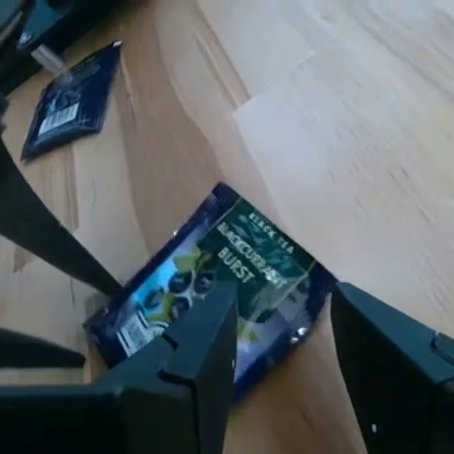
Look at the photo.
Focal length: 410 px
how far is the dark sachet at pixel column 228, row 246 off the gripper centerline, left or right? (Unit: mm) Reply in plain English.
The side-to-side move that centers the gripper on the dark sachet at pixel column 228, row 246 is 18 mm to the left.
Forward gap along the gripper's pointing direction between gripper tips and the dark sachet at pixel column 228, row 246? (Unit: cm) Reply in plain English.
The approach-axis offset between the TCP and the dark sachet at pixel column 228, row 246 is 3 cm.
